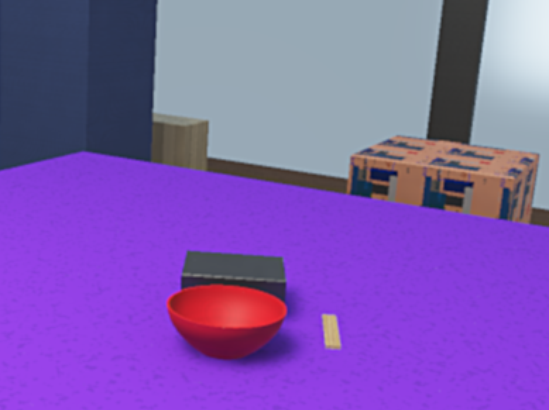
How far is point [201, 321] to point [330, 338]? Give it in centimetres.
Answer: 10.7
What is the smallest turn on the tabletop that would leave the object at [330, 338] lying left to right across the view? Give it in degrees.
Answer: 89
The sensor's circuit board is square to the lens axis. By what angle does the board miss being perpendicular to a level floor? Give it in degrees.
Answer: 14
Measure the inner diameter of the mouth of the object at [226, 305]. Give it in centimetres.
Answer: 9.0
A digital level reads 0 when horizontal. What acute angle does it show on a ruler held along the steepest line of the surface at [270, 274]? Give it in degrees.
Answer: 1
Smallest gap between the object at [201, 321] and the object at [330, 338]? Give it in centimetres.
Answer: 4.5
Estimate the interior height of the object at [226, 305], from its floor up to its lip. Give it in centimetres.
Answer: 3.0
